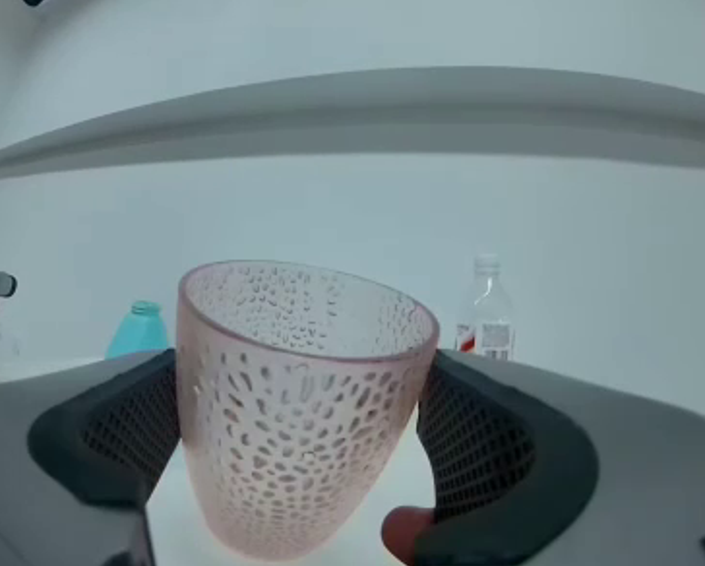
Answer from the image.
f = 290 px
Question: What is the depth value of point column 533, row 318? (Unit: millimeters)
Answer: 691

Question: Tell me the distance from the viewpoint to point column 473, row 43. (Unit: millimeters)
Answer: 577

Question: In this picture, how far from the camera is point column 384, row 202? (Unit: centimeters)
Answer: 76.1

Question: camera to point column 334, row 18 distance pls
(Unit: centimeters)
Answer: 64.4

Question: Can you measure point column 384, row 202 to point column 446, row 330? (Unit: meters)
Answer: 0.358

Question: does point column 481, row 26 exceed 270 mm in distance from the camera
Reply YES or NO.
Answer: YES

